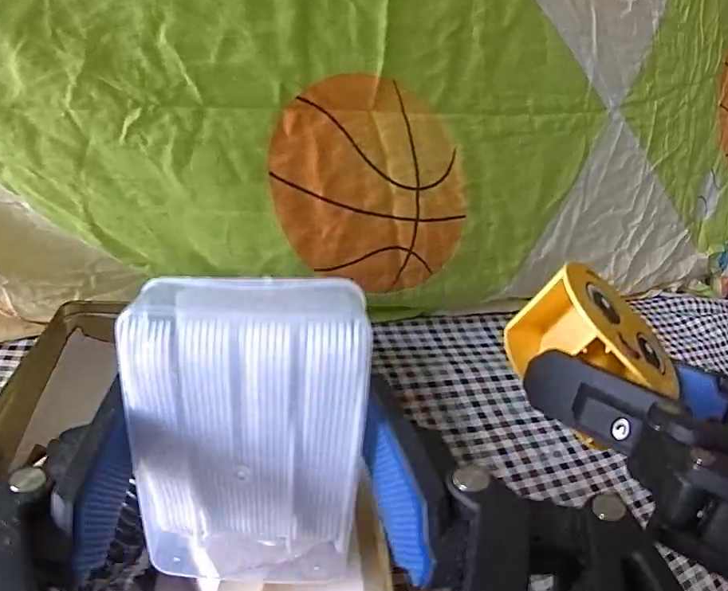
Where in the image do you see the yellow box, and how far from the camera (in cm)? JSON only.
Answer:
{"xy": [599, 339], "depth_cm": 13.4}

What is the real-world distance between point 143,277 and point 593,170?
0.389 meters

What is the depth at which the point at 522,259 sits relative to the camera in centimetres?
41.0

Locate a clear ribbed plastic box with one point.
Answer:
[244, 419]

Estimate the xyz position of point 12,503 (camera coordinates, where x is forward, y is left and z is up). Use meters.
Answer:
(0.059, 0.054, -0.036)

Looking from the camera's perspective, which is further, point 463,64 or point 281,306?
point 463,64

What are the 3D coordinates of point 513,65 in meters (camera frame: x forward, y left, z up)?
(0.319, -0.118, 0.163)

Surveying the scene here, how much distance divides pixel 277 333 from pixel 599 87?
1.295ft

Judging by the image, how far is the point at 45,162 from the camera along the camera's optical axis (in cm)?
23.5

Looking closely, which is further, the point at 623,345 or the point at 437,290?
the point at 437,290

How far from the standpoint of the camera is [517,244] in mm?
400

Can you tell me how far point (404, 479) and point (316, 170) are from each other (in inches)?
9.60

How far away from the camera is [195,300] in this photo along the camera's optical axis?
0.095m

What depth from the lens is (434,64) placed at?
0.968 ft

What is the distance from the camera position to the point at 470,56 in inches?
11.89

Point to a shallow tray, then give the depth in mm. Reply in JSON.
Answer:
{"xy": [9, 419], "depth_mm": 211}

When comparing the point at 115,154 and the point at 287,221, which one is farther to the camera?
the point at 287,221

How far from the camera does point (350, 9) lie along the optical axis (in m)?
0.256

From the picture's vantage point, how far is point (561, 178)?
0.386 m

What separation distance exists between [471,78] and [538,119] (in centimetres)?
7.4
